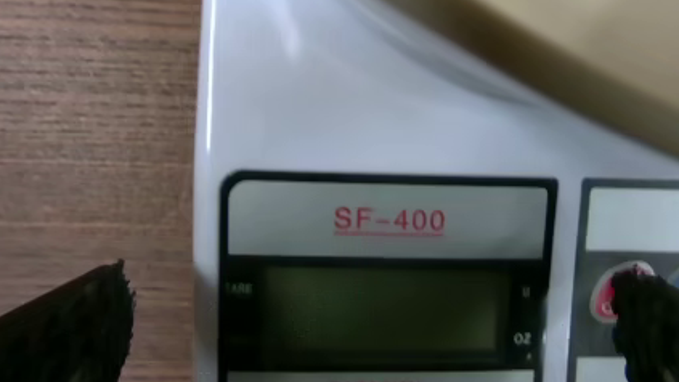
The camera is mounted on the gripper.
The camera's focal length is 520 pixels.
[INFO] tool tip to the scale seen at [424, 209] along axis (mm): 16
